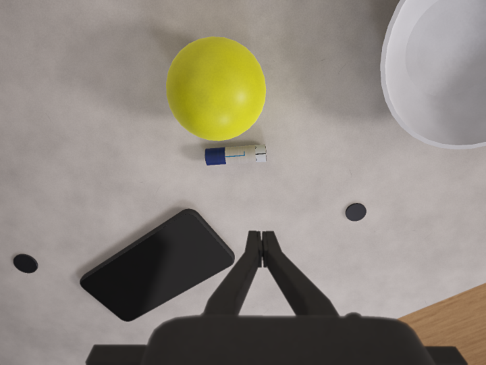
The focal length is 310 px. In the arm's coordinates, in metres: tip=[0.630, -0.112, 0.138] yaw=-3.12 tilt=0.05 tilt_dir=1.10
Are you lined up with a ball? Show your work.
Ball: pixel (215, 88)
Where the gripper would land: (256, 152)
Gap right in the picture ≈ -0.026 m
Gap up in the picture ≈ 0.057 m
Picture right, in the arm's axes = (cos(yaw), sin(yaw)) = (cos(-3.12), sin(-3.12)) = (-1.000, -0.022)
Picture up, in the arm's axes = (-sin(yaw), cos(yaw)) = (0.022, -1.000)
Move = gap right × picture right + gap up × picture up = -0.026 × (-1.000, -0.022) + 0.057 × (0.022, -1.000) = (0.027, -0.056) m
Goal = tip + move = (0.630, -0.112) + (0.027, -0.056) = (0.657, -0.168) m
Distance to move = √(0.027² + (-0.056)²) = 0.062 m
Lined up (within 0.02 m)? 0.062 ≥ 0.02, so no
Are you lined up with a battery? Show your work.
Battery: pixel (235, 155)
Where the gripper would land: (256, 152)
Gap right in the picture ≈ -0.016 m
Gap up in the picture ≈ -0.003 m
Picture right, in the arm's axes = (cos(yaw), sin(yaw)) = (cos(-3.12), sin(-3.12)) = (-1.000, -0.022)
Picture up, in the arm's axes = (-sin(yaw), cos(yaw)) = (0.022, -1.000)
Move = gap right × picture right + gap up × picture up = -0.016 × (-1.000, -0.022) + (-0.003) × (0.022, -1.000) = (0.016, 0.003) m
Goal = tip + move = (0.630, -0.112) + (0.016, 0.003) = (0.646, -0.109) m
Distance to move = √(0.016² + 0.003²) = 0.016 m
Lined up (within 0.02 m)? 0.016 < 0.02, so yes
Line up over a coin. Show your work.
Coin: pixel (356, 211)
Where the gripper would land: (256, 152)
Gap right in the picture ≈ 0.094 m
Gap up in the picture ≈ -0.061 m
Picture right, in the arm's axes = (cos(yaw), sin(yaw)) = (cos(-3.12), sin(-3.12)) = (-1.000, -0.022)
Picture up, in the arm's axes = (-sin(yaw), cos(yaw)) = (0.022, -1.000)
Move = gap right × picture right + gap up × picture up = 0.094 × (-1.000, -0.022) + (-0.061) × (0.022, -1.000) = (-0.095, 0.059) m
Goal = tip + move = (0.630, -0.112) + (-0.095, 0.059) = (0.535, -0.053) m
Distance to move = √((-0.095)² + 0.059²) = 0.112 m
Lined up before the move (within 0.02 m)? 0.112 ≥ 0.02, so no
